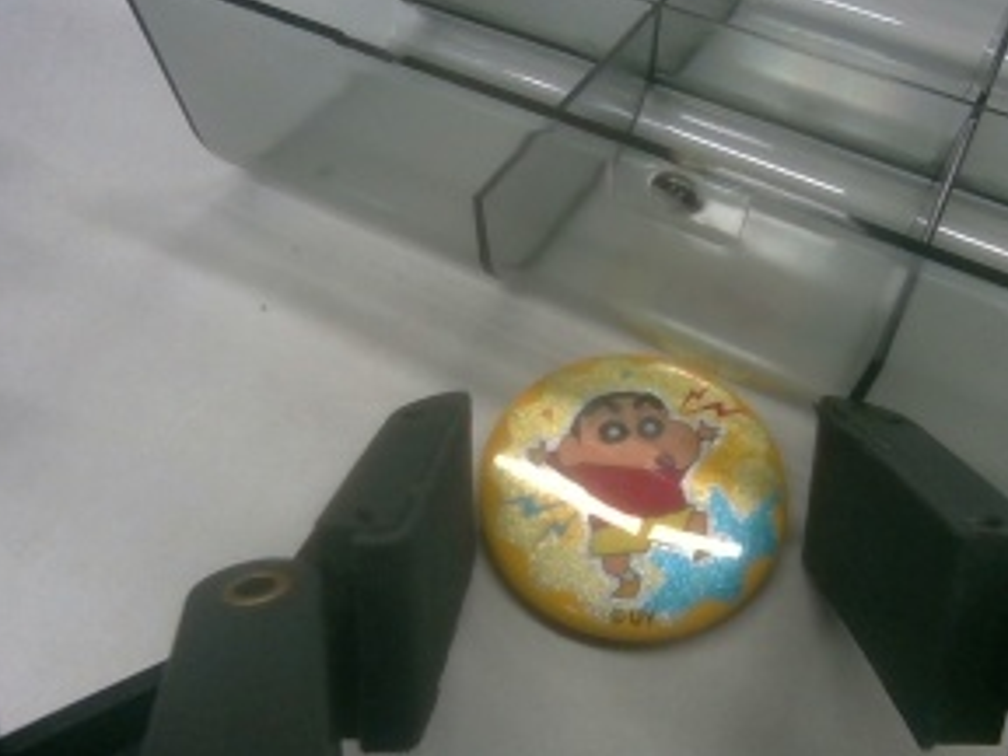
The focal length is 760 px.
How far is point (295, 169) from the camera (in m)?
0.127
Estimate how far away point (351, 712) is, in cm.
6.7
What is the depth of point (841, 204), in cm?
14.6
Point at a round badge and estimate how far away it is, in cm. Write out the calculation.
Pixel: (631, 477)
Edge pixels: (631, 358), (631, 642)
Span in the image = 642 - 358 = 284 px
Physical span ≈ 4.2 cm
Distance from the camera = focal length · physical span / span in the image = 760 · 4.2 / 284 = 11.2 cm
